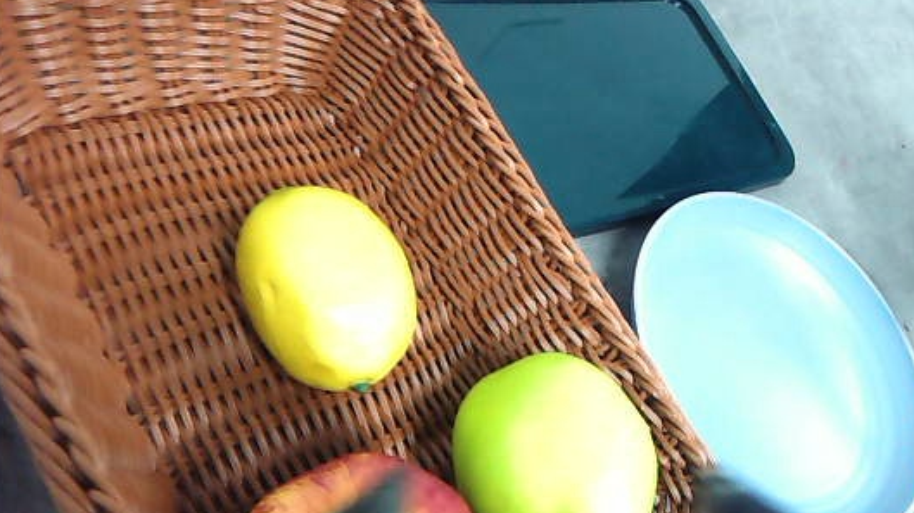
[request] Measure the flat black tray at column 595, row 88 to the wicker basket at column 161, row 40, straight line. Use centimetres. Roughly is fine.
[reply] 24 cm
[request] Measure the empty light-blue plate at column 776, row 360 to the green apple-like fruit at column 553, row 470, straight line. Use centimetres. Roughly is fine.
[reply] 23 cm
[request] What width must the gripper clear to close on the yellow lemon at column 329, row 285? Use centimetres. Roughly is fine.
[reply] 6 cm
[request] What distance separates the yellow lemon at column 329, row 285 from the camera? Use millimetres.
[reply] 256 mm
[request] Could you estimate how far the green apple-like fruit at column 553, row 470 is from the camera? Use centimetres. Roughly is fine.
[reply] 25 cm
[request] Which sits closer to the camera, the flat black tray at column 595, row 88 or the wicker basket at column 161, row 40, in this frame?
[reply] the wicker basket
